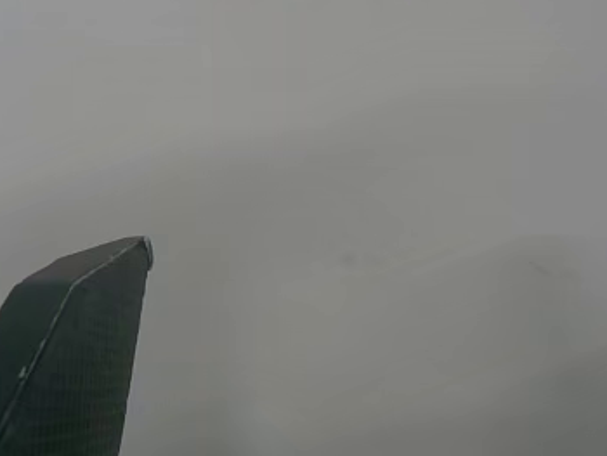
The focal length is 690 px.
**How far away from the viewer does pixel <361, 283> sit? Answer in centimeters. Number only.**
13.2

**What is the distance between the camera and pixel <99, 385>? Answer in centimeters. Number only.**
7.9

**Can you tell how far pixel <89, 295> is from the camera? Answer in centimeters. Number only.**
7.7

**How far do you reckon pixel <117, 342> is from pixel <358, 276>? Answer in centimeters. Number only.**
5.8

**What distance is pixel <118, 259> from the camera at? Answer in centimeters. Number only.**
8.9

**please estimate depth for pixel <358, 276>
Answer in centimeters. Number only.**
13.3

